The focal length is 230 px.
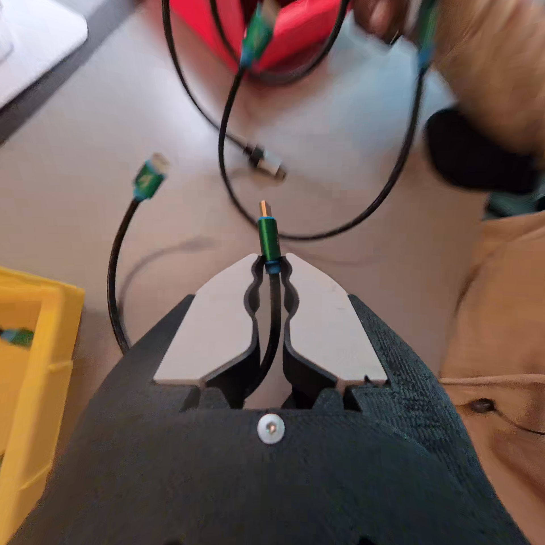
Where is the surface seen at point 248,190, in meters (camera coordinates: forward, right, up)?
(0.283, -0.029, 0.102)

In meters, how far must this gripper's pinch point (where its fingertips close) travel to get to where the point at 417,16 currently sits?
0.20

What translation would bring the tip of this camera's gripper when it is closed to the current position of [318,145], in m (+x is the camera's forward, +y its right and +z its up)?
(0.164, 0.063, 0.162)

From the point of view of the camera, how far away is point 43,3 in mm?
310

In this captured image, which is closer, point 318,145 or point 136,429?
point 136,429

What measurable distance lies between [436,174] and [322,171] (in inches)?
6.42

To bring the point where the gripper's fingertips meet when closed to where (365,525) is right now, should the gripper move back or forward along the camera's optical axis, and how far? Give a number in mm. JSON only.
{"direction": "back", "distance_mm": 106}

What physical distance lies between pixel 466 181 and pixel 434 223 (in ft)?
0.24

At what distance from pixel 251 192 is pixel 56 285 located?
208 millimetres

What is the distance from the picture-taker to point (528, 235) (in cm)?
27.2

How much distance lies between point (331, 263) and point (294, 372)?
21.4 cm

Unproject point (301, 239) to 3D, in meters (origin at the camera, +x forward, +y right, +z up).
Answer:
(0.269, 0.034, 0.038)

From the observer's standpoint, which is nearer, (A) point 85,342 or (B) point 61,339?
(B) point 61,339

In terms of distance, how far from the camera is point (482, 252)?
0.30m

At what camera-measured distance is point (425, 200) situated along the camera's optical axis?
0.30 meters

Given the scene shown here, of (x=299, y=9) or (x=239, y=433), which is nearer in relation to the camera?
(x=239, y=433)

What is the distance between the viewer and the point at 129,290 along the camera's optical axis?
24.1 centimetres

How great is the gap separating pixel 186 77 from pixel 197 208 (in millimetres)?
196

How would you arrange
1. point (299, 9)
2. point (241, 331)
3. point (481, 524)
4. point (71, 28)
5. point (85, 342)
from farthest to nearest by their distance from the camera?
1. point (71, 28)
2. point (299, 9)
3. point (85, 342)
4. point (241, 331)
5. point (481, 524)

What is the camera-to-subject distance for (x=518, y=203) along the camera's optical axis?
0.38 meters

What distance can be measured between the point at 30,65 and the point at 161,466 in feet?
1.56

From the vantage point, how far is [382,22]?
18.2cm

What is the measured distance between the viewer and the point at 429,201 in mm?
306

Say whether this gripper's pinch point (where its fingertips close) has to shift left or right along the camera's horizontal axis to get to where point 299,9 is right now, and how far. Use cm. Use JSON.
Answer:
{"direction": "right", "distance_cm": 3.4}

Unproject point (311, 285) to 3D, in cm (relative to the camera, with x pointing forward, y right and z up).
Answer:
(10.1, 1.7, -0.6)

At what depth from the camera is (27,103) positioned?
27.8cm

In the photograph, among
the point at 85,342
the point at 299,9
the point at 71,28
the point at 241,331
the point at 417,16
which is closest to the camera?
the point at 241,331
